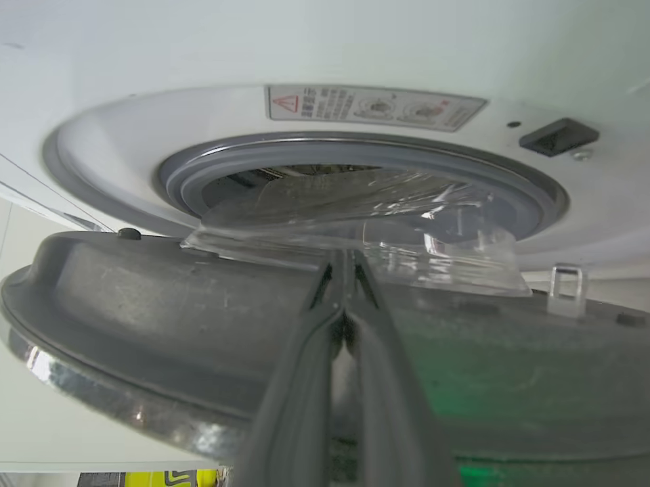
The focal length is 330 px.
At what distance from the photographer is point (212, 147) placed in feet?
0.65

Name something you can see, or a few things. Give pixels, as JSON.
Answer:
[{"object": "washing machine door", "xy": [132, 317]}]

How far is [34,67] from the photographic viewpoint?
0.12m

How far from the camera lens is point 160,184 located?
26.4 centimetres

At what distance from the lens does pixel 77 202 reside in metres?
0.29

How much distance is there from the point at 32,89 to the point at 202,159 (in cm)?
9.0

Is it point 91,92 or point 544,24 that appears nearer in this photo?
point 544,24

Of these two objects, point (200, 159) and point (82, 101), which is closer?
point (82, 101)

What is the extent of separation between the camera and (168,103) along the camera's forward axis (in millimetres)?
153

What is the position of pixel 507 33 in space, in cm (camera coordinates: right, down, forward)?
(4.8, -5.6, 8.5)

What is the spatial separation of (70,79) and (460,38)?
13.5cm

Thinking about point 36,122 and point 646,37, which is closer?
point 646,37

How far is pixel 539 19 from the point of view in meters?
0.08

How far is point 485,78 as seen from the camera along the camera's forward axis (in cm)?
9.9

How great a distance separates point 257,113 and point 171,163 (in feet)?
0.33

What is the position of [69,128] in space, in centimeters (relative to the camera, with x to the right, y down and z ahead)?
(-13.4, -6.1, 17.6)

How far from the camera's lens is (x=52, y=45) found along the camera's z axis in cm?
10.4

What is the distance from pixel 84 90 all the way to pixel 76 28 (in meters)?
0.04
